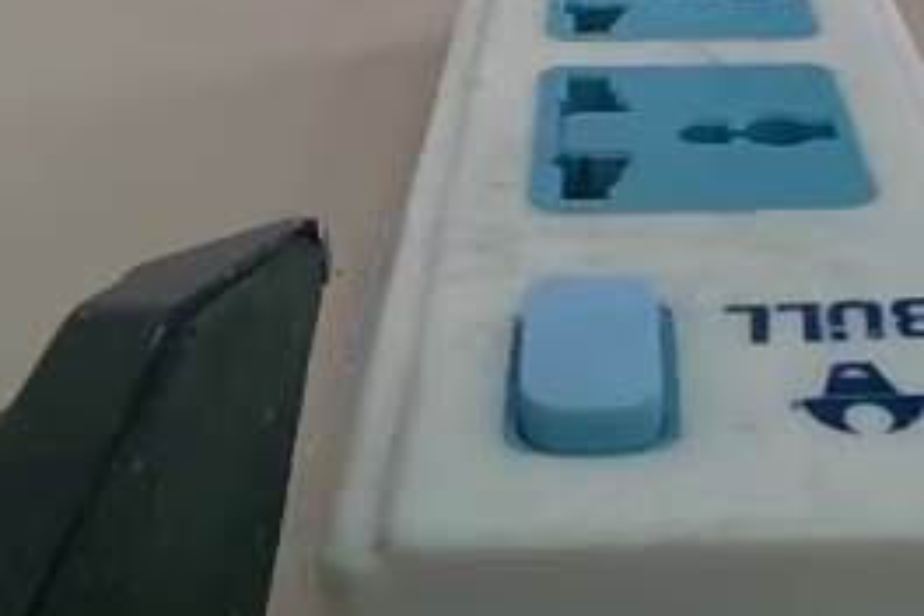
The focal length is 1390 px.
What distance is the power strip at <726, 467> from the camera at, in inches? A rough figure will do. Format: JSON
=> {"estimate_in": 4}
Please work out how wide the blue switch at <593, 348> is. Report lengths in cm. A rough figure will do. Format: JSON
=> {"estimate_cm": 1}
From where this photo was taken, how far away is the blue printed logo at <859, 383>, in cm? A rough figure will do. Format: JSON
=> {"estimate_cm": 10}
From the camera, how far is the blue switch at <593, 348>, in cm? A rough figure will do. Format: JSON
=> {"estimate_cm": 10}
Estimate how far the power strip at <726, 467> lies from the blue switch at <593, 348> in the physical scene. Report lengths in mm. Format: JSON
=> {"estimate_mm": 13}
